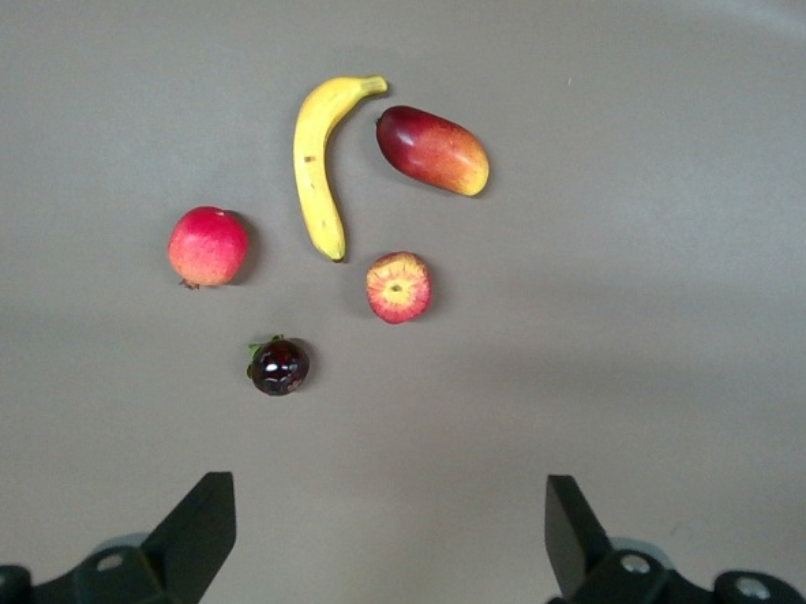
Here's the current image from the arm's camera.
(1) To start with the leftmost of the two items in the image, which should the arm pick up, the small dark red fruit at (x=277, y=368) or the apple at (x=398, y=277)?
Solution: the small dark red fruit
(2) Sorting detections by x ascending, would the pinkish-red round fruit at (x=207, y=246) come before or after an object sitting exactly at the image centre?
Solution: before
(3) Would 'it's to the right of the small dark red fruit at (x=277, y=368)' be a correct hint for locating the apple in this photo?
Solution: yes
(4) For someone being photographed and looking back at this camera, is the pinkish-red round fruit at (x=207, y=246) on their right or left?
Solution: right
